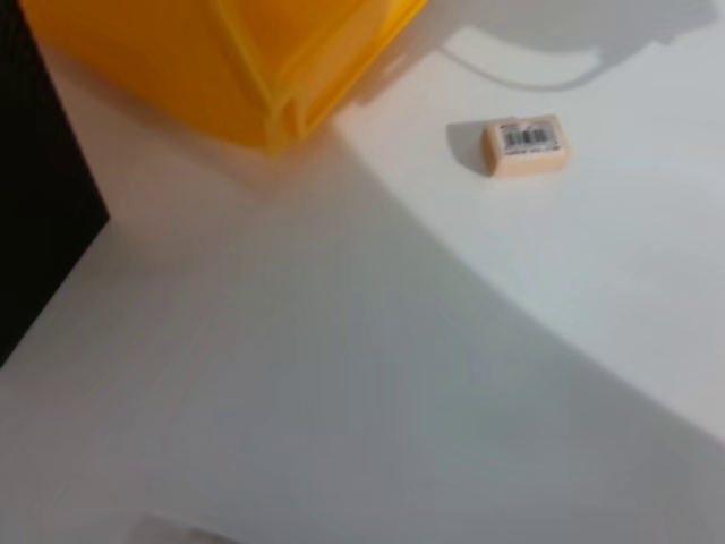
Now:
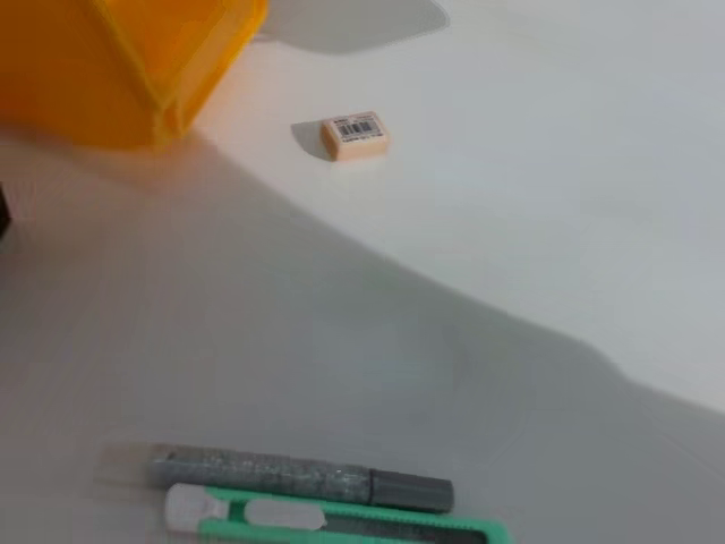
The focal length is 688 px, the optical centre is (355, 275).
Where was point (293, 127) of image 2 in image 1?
[450, 127]
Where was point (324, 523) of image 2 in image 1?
out of view
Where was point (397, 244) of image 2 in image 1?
[553, 296]
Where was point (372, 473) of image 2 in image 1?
out of view
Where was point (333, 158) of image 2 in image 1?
[490, 172]
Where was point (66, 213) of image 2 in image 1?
[170, 213]
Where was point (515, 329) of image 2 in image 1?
[700, 440]
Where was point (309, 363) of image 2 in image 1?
[411, 442]
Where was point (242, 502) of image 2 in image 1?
out of view
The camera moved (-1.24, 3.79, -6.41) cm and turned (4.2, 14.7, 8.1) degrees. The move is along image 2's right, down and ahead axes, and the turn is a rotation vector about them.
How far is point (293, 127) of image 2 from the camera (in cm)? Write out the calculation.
In image 1: (450, 127)
Lens distortion: small
Corrected for the turn = (450, 127) rotated by (-4.2, -14.7, -8.1) degrees = (255, 180)
Parallax in y = 180 - 127 = 53 px
Pixels from centre = 180 - 275 = -95 px
Depth = (focal length × move down - pixels from centre × move ahead) / parallax = (688 × 3.79 - (-95) × (-6.41)) / 53 = (2607.52 - 608.95) / 53 = 1998.57 / 53 = 37.7 cm
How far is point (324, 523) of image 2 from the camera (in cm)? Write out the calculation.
In image 1: out of view, so can't triangulate
Depth by eye ≈ 24.8 cm
